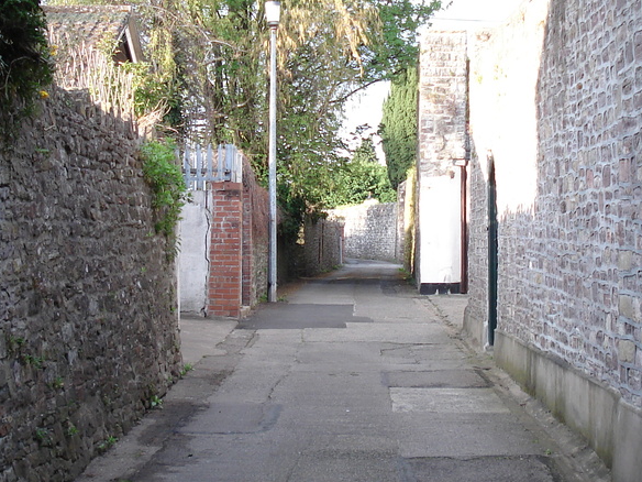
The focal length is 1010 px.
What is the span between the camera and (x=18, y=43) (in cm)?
554

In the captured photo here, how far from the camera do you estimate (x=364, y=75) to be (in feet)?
92.6

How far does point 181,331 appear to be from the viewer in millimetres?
15837

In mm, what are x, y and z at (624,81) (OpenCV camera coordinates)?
(2078, -1087, 6807)

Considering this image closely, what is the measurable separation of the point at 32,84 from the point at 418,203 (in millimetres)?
19918

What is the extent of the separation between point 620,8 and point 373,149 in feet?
89.6

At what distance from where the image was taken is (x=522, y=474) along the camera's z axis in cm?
733

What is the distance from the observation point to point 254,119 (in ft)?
76.6

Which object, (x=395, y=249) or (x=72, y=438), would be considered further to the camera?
(x=395, y=249)

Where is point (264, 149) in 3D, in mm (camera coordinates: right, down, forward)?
(-1328, -2168, 23668)

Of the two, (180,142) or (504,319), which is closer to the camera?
(504,319)

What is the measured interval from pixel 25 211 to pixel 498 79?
26.0ft

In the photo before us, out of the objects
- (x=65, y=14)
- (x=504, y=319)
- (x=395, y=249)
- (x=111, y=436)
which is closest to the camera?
(x=111, y=436)

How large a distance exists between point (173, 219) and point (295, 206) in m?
17.1

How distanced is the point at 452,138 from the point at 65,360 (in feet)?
62.6

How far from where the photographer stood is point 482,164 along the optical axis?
47.8 feet

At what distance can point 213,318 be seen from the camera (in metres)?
17.8

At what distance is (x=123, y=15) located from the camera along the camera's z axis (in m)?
15.9

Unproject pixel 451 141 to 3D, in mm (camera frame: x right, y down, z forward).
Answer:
(3256, -2493, 25042)

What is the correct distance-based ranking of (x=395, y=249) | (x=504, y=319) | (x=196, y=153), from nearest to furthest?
1. (x=504, y=319)
2. (x=196, y=153)
3. (x=395, y=249)

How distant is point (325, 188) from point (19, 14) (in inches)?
846

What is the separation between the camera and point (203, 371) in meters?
12.2

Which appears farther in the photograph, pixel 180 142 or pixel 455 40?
pixel 455 40
